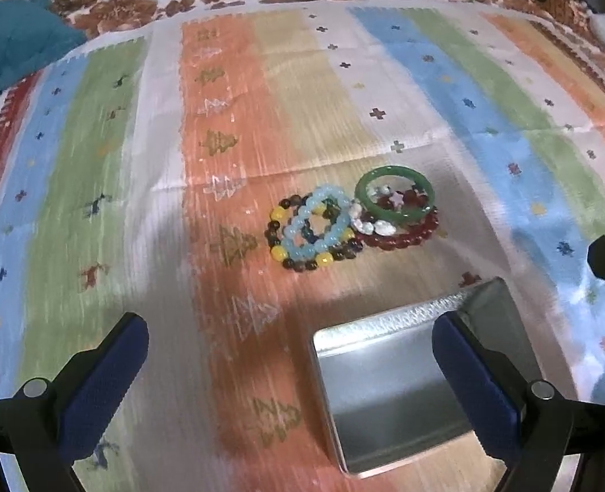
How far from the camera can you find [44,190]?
0.34m

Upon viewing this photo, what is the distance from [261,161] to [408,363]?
242 millimetres

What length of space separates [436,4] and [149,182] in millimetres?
723

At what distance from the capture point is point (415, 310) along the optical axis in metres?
0.22

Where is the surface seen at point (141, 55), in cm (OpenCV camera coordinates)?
(-26.5, -31.1, 47.1)

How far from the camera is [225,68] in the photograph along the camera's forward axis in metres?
0.44

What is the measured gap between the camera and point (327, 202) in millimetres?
331

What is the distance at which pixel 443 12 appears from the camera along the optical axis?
0.59m

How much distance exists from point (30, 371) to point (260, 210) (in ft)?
0.89

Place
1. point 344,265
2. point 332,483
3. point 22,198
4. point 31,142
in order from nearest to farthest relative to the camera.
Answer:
1. point 332,483
2. point 344,265
3. point 22,198
4. point 31,142

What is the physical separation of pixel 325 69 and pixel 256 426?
440 millimetres

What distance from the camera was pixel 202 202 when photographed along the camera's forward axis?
12.81 inches

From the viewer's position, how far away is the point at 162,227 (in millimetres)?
310

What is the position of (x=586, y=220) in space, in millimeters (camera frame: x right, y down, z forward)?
(350, -22, 325)

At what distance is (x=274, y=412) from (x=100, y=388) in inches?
7.12

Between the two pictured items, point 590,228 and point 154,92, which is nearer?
point 590,228

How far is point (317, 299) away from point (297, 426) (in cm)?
10.3

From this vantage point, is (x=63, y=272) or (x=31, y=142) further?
(x=31, y=142)

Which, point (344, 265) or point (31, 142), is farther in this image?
point (31, 142)

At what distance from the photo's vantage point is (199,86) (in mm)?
423

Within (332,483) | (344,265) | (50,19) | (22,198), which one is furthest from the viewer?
(50,19)

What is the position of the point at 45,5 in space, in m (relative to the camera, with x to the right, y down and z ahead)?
(-0.674, -0.616, 0.560)

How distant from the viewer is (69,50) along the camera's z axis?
494 mm
